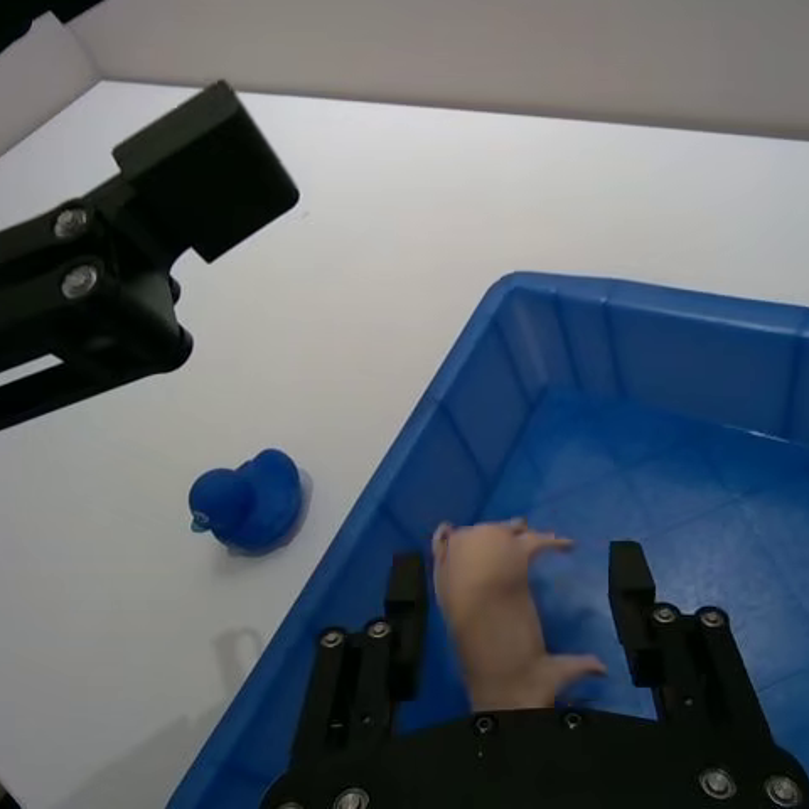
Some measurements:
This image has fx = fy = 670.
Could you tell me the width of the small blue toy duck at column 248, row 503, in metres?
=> 0.054m
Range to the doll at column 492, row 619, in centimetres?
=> 22.4cm
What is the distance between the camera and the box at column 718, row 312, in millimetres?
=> 251mm
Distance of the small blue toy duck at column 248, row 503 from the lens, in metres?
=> 0.310m
